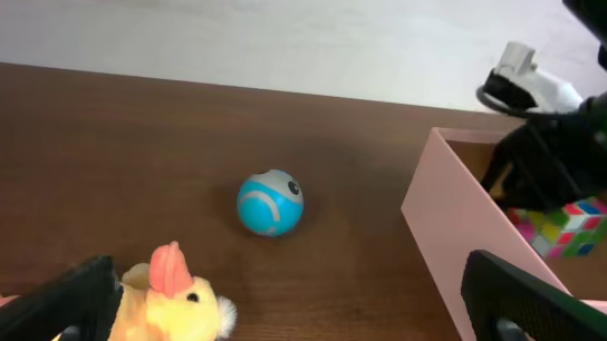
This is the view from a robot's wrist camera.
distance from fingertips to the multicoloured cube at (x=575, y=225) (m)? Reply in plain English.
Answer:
Distance from the fingertips to the multicoloured cube at (x=575, y=225): 0.361 m.
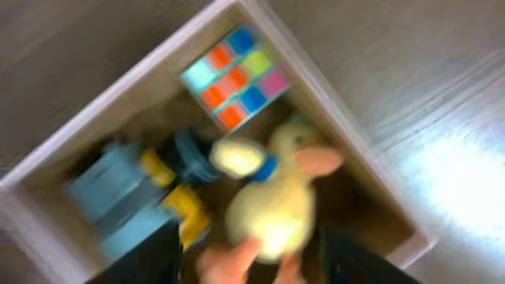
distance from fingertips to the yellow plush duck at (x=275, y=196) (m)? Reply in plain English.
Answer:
Distance from the fingertips to the yellow plush duck at (x=275, y=196): 0.091 m.
